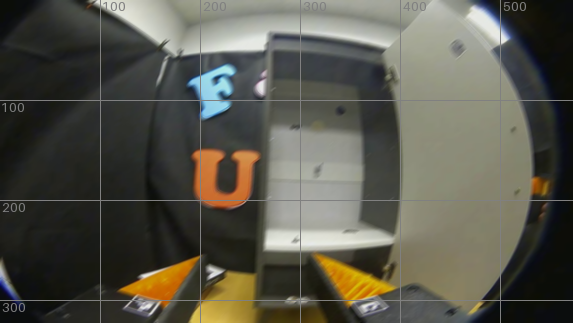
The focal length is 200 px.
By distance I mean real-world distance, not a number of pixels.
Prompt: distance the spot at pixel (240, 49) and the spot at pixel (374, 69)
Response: Roughly 1031 mm.

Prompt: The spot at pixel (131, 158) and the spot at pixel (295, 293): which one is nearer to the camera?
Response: The spot at pixel (295, 293) is closer.

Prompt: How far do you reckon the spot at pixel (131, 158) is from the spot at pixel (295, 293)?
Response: Just about 876 mm.

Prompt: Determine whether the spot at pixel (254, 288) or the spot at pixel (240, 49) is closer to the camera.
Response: The spot at pixel (254, 288) is the nearer one.

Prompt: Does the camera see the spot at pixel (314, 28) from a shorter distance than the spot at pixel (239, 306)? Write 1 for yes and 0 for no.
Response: 0

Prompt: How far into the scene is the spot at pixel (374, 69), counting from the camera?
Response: I'd estimate 549 mm.

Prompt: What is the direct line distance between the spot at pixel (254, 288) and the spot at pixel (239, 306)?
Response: Estimated: 143 mm.

